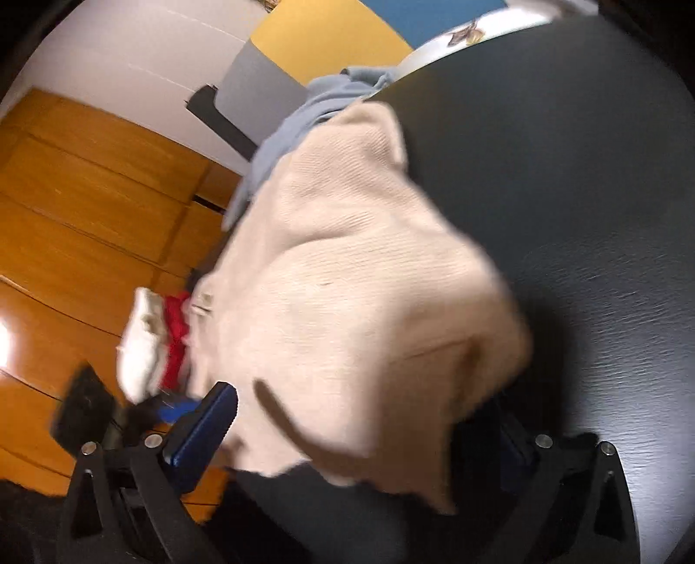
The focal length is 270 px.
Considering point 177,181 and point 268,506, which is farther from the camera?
point 177,181

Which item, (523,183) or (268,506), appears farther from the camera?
(268,506)

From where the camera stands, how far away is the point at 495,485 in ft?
0.321

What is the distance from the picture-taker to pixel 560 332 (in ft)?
0.340

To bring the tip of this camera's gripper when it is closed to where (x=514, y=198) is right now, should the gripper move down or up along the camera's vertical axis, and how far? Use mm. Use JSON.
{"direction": "up", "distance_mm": 105}

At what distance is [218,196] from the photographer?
135.2 cm

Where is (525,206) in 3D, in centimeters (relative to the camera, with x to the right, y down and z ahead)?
(11.4, -6.2, 13.6)

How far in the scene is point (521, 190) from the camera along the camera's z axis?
140 mm

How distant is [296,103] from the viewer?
2.650ft

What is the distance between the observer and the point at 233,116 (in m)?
0.889

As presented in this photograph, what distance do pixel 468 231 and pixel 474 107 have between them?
0.153 meters

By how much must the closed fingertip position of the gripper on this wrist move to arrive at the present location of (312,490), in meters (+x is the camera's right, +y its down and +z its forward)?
(-0.030, 0.121, 0.052)

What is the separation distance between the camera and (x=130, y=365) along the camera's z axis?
470 millimetres

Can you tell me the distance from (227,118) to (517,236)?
126.9cm

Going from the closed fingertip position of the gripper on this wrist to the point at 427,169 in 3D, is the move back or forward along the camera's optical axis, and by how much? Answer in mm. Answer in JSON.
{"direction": "forward", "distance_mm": 82}

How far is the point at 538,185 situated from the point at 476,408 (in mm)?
146

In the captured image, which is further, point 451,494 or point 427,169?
point 427,169

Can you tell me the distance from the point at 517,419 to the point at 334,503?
14.6 cm

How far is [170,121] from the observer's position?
1.025 meters

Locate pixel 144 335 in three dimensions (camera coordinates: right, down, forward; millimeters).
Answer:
(-442, 72, 460)

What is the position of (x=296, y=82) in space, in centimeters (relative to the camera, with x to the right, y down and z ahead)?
(-18.8, -80.3, 72.2)

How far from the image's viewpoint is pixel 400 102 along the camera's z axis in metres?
0.289

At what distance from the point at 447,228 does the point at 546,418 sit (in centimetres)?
13.9

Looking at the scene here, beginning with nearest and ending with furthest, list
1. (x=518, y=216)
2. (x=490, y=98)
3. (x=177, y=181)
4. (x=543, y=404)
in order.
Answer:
(x=543, y=404) → (x=518, y=216) → (x=490, y=98) → (x=177, y=181)

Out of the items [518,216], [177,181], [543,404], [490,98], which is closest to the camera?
[543,404]

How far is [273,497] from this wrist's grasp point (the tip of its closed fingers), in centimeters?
19.4

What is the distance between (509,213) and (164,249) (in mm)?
1405
